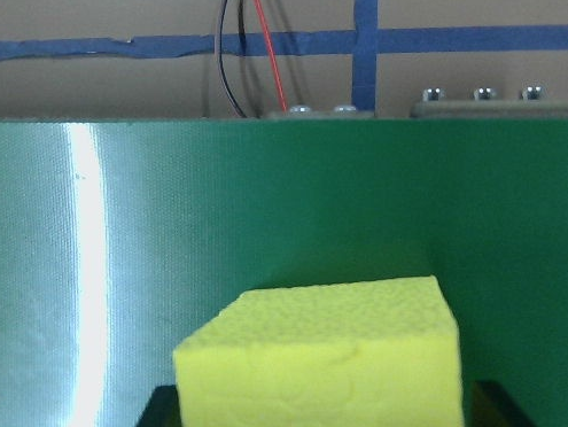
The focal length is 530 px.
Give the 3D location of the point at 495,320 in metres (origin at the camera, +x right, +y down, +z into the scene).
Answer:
(0.063, 0.032, 0.159)

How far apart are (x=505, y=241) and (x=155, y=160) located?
0.366 ft

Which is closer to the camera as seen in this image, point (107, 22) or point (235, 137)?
point (235, 137)

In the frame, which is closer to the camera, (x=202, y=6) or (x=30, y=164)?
(x=30, y=164)

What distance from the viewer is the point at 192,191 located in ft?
0.566

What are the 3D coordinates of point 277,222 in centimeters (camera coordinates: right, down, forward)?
(-0.2, 0.3, 16.8)

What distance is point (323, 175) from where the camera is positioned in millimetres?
164

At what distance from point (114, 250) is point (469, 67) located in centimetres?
15.8

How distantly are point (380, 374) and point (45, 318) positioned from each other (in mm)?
122

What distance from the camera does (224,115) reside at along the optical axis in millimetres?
239

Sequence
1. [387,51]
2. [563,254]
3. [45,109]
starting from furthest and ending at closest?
[45,109]
[387,51]
[563,254]

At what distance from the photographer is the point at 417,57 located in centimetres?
22.2

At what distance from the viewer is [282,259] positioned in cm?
16.9

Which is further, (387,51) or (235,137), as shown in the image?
(387,51)

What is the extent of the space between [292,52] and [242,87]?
27 millimetres

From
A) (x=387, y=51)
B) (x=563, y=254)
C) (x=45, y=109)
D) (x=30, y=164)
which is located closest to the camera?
(x=563, y=254)

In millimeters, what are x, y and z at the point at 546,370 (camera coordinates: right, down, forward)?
(78, 46, 157)

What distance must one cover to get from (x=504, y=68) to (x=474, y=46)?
0.049ft

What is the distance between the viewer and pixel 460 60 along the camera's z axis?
21.9 cm

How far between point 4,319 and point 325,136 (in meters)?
0.130

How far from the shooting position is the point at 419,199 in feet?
0.522

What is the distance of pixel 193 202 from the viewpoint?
173 mm

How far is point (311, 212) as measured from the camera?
16.6 centimetres
